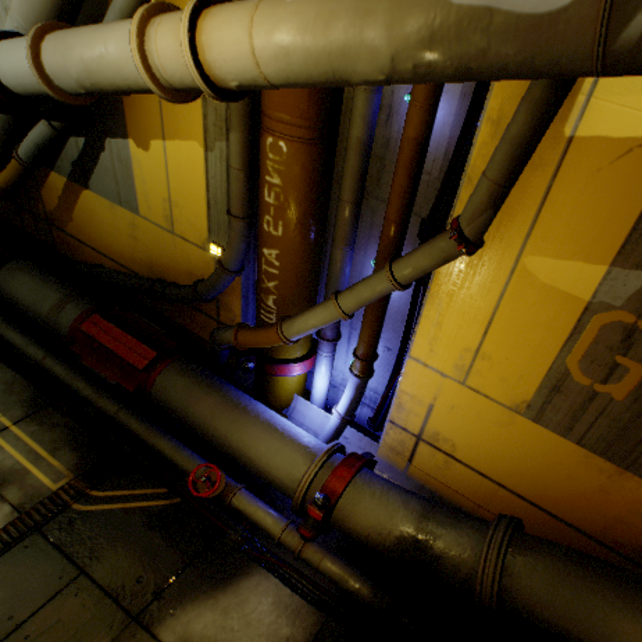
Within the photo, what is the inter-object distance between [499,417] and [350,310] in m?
1.91

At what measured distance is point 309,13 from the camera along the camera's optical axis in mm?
2647

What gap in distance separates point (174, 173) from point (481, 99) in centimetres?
373

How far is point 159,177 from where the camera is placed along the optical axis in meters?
6.00

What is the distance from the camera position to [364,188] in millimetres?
4486

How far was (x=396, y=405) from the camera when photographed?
521 centimetres

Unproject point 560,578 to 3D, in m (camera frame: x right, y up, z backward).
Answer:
(2.05, -2.20, -3.45)

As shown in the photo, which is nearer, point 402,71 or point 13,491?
point 402,71

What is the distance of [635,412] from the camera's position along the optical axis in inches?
139

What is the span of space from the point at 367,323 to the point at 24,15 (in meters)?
4.57

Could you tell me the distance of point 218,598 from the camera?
175 inches

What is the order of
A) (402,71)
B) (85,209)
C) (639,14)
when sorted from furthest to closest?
(85,209) > (402,71) > (639,14)

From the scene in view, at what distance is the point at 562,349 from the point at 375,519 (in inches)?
98.5

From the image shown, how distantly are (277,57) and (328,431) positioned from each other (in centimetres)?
428

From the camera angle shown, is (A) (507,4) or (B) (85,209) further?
(B) (85,209)

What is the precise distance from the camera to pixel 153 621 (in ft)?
14.0

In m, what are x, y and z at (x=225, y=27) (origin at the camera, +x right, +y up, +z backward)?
(-0.58, 1.84, -3.02)

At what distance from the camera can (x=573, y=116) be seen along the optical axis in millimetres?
3015

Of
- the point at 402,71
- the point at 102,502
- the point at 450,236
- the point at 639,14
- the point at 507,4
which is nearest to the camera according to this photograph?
the point at 639,14

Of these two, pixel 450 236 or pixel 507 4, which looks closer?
pixel 507 4

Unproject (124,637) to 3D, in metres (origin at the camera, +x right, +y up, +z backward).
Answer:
(-1.79, -2.93, -4.14)

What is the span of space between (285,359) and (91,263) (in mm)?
4316

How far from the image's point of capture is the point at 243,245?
531 cm
